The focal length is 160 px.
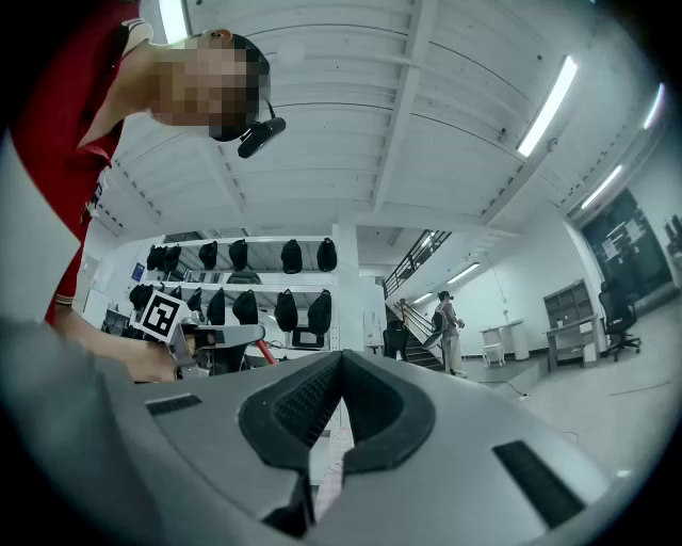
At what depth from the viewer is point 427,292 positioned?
510.8cm

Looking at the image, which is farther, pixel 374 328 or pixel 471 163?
pixel 374 328

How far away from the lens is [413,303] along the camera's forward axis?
5.42 metres

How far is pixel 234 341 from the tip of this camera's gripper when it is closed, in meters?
0.20

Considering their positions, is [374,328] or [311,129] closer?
[311,129]

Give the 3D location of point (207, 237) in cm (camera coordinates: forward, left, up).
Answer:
(302.8, 313.4, 78.3)

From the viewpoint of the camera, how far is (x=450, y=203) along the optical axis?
7.128 ft

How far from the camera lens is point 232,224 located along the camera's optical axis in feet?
7.27

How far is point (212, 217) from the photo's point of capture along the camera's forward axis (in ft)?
7.10

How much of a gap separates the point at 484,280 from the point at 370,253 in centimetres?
341.5

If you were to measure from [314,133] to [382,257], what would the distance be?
4.28 metres

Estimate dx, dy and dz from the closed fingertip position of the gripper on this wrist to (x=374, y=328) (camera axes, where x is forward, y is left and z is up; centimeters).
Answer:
(352.2, -75.0, -131.0)

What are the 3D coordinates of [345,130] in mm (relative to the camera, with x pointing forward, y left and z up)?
(1362, -29, 1464)

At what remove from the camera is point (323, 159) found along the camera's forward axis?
1.66 meters

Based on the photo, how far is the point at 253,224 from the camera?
2263 mm

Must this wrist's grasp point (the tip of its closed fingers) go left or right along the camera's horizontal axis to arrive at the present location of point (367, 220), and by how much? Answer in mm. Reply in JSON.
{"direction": "right", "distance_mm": 347}

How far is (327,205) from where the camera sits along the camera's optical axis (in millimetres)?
2221

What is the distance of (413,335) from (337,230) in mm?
4362

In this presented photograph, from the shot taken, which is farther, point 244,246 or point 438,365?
point 438,365

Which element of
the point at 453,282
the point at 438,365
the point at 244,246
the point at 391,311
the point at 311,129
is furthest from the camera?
the point at 391,311

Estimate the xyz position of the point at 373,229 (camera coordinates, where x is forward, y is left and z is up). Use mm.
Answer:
(4371, -852, 1156)

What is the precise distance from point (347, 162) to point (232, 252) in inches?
62.14

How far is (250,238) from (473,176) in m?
2.85

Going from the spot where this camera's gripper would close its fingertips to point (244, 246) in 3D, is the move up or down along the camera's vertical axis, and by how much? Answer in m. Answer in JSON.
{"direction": "up", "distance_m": 0.247}

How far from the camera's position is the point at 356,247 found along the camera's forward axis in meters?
1.81

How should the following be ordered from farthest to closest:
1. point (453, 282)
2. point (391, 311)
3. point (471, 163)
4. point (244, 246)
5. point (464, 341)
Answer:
point (391, 311), point (453, 282), point (464, 341), point (471, 163), point (244, 246)

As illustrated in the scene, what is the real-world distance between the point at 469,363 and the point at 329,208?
470.5 cm
